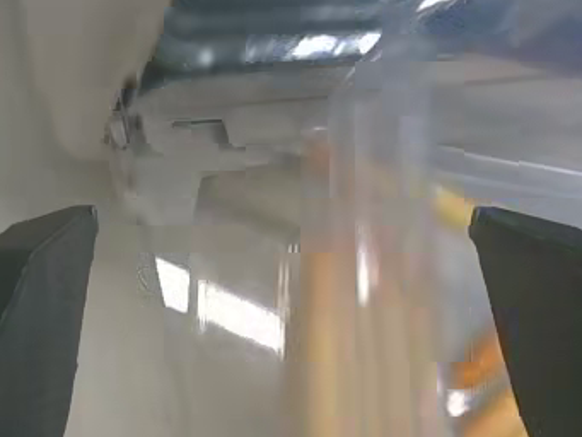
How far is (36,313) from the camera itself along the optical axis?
0.243ft

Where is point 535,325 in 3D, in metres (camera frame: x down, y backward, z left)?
(0.013, -0.086, -0.030)

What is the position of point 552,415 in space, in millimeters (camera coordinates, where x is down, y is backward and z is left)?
(23, -81, -30)

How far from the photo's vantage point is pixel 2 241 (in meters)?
0.079

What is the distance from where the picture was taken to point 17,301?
0.223 ft

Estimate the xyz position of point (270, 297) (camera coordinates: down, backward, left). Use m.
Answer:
(0.022, -0.192, 0.006)

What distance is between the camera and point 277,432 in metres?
0.183

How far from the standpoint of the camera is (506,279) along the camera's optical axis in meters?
0.095

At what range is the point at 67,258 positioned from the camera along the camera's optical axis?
3.45 inches

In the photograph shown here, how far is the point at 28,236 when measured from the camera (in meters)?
0.081

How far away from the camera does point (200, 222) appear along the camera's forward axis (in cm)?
19.0

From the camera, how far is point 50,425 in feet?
0.254
